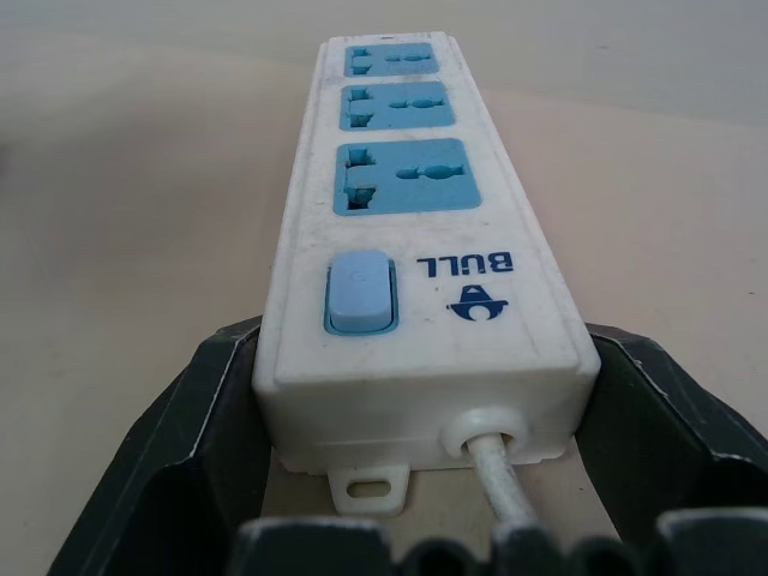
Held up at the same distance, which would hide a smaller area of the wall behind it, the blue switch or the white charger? The blue switch
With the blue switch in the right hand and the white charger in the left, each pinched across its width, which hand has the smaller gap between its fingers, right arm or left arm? Right arm
